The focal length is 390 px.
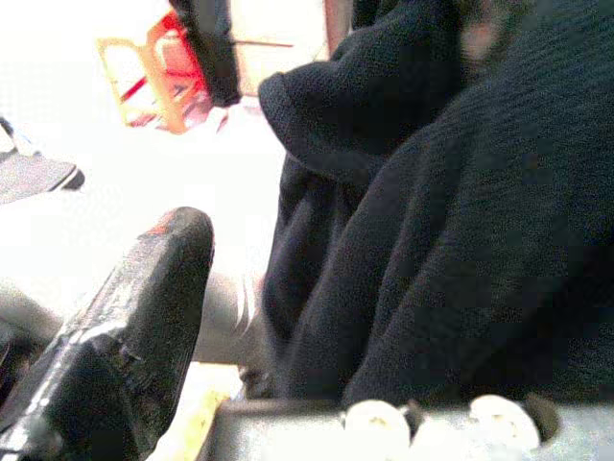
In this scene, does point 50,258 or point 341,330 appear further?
point 50,258

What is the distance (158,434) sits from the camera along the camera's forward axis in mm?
70

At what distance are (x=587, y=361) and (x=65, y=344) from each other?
0.267 feet

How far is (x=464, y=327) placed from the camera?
0.212 ft

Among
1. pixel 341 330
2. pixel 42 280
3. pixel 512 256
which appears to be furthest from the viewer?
pixel 42 280

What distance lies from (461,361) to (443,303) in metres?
0.011

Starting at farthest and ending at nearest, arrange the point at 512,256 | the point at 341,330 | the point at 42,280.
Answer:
the point at 42,280 > the point at 341,330 > the point at 512,256

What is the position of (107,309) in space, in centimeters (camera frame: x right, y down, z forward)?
(-3.1, 1.3, 6.0)

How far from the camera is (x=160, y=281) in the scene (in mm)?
68

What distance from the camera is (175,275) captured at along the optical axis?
0.073 meters

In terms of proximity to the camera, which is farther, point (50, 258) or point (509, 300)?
point (50, 258)

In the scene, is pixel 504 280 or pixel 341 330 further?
pixel 341 330

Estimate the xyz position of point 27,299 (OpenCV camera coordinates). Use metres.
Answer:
(-0.147, 0.038, 0.202)

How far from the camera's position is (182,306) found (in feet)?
0.246

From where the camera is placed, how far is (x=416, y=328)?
2.67 inches

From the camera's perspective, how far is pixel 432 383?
0.221 feet

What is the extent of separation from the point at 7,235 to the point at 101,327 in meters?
0.206

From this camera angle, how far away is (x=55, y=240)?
0.728ft

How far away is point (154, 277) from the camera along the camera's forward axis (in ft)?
0.221

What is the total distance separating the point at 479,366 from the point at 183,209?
6.9 cm

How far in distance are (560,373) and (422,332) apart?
0.024m

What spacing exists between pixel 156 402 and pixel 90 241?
0.195m

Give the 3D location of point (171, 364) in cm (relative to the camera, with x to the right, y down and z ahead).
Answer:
(-2.4, 2.5, 6.9)
